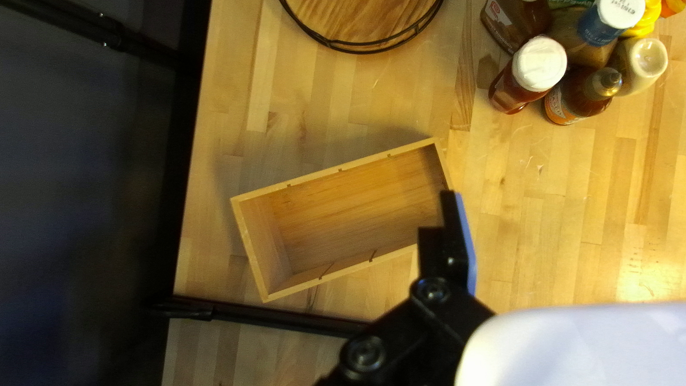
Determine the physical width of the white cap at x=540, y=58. Side to side, the width of the white cap at x=540, y=58 is about 5.9 cm.
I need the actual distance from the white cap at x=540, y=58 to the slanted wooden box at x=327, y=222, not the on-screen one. A string stretched from the white cap at x=540, y=58 to the slanted wooden box at x=327, y=222 would measure 34.4 cm.
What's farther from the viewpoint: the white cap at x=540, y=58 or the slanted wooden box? Comparing the slanted wooden box and the white cap at x=540, y=58, the more distant object is the slanted wooden box.
